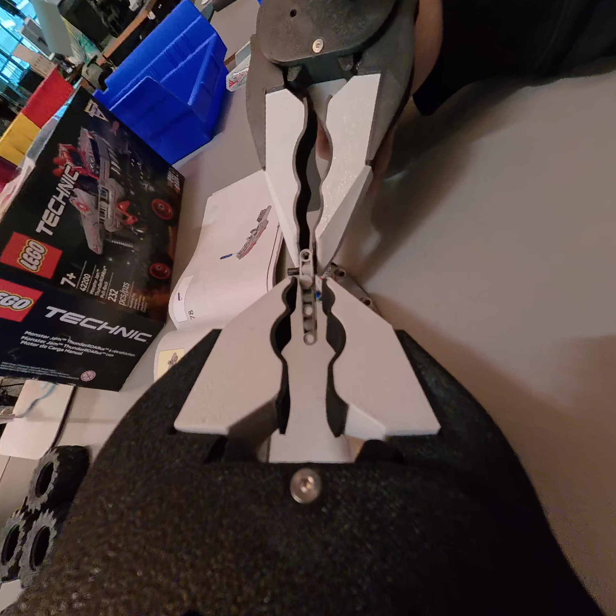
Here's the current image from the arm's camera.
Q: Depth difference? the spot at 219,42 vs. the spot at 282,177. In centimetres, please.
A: 28.9
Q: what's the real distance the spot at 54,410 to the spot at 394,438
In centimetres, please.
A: 45.1
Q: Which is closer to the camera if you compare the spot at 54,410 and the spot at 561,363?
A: spot at 561,363
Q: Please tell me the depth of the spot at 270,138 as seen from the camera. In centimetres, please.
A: 14.9
